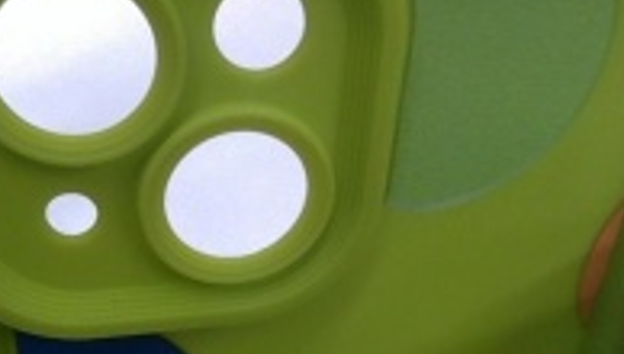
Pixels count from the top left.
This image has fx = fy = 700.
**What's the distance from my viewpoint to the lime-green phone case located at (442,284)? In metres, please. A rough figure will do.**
0.07 m

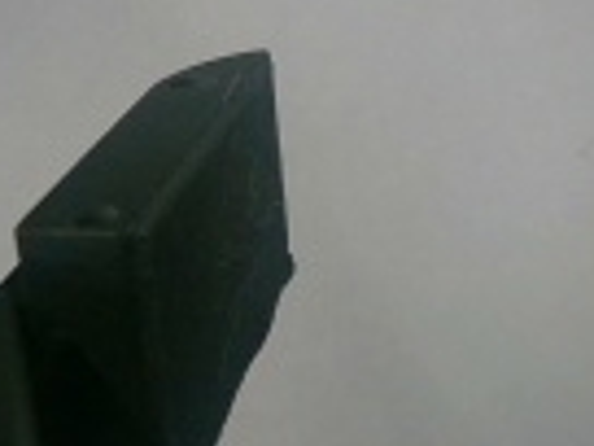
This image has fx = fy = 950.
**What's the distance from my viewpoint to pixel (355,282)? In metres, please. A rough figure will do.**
0.20 m

